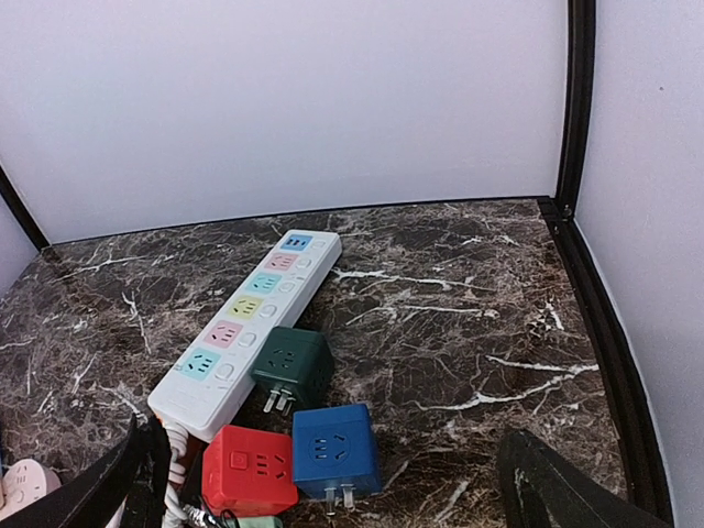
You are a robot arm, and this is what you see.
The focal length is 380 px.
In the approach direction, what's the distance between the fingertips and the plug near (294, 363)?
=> 18.6 cm
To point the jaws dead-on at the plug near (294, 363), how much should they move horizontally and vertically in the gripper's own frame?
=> left by 4.2 cm, down by 12.5 cm
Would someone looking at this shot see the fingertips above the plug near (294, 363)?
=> no
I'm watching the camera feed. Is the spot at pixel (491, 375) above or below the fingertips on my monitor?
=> above
